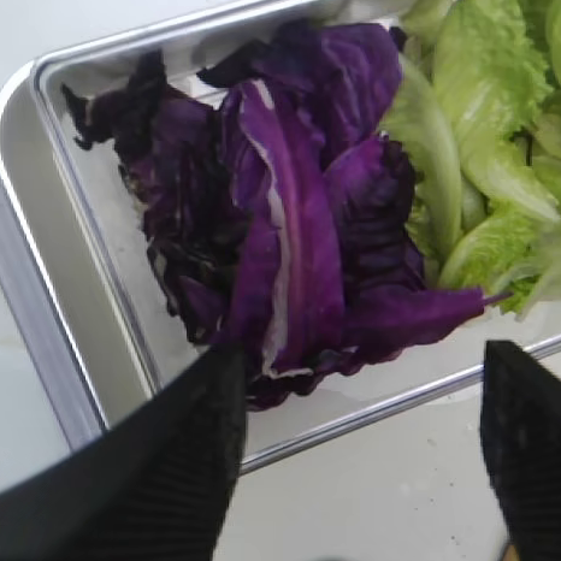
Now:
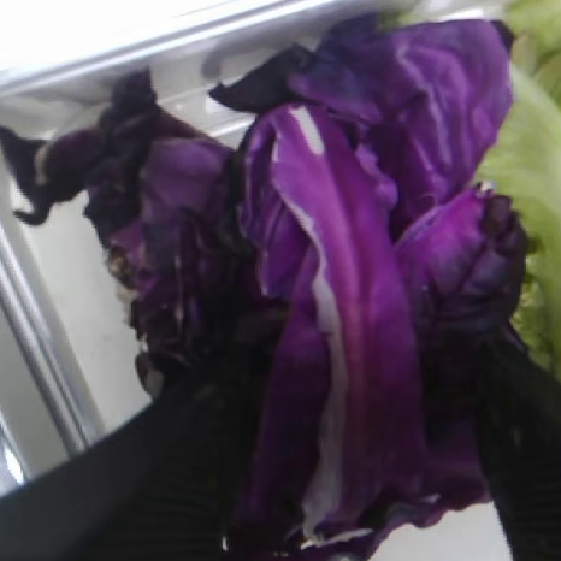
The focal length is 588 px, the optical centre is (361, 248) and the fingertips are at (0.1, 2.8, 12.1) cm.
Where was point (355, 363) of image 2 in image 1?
[295, 245]
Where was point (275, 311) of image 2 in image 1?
[242, 222]
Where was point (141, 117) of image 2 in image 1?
[154, 80]
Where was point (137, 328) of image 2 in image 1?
[147, 232]
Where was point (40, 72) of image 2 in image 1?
[89, 49]
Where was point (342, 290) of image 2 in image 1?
[286, 197]
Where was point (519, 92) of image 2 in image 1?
[404, 71]
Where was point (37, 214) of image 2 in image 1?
[86, 144]
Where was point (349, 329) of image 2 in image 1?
[291, 222]
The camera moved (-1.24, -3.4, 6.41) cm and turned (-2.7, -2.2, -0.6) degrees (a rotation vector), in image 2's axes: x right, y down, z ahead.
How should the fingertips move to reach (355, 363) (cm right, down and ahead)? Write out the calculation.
Same point in image 1: (295, 245)
Lens distortion: small
Without the rotation = (295, 245) rotated by (2.7, 2.2, 0.6) degrees = (318, 217)
Shift in y = 217 - 363 = -146 px
Pixels from centre = 217 - 248 = -31 px
Depth = (focal length * move down - pixels from centre * move ahead) / shift = (588 * (-3.4) - (-31) * 6.41) / (-146) = (-1999.2 - (-198.71)) / (-146) = -1800.49 / (-146) = 12.3 cm
Right of the camera = (x - centre x) * depth / focal length = (355 - 361) * 12.3 / 588 = -0.1 cm
Down from the camera = (y - centre y) * depth / focal length = (363 - 248) * 12.3 / 588 = 2.4 cm
Offset = (right, down, depth) - fingertips = (-0.1, 2.4, 12.3) - (0.1, 2.8, 12.1) = (-0.2, -0.4, 0.2) cm
Between the fingers? yes
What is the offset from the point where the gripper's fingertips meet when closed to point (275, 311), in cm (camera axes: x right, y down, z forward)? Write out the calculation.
Same point in image 1: (242, 222)
Lens distortion: small
Without the rotation = (242, 222) rotated by (2.7, 2.2, 0.6) degrees = (265, 193)
Shift in y = 193 - 311 = -118 px
Pixels from centre = 193 - 248 = -55 px
Depth = (focal length * move down - pixels from centre * move ahead) / shift = (588 * (-3.4) - (-55) * 6.41) / (-118) = (-1999.2 - (-352.55)) / (-118) = -1646.65 / (-118) = 14.0 cm
Right of the camera = (x - centre x) * depth / focal length = (275 - 361) * 14.0 / 588 = -2.0 cm
Down from the camera = (y - centre y) * depth / focal length = (311 - 248) * 14.0 / 588 = 1.5 cm
Offset = (right, down, depth) - fingertips = (-2.0, 1.5, 14.0) - (0.1, 2.8, 12.1) = (-2.1, -1.3, 1.9) cm
Between the fingers? no
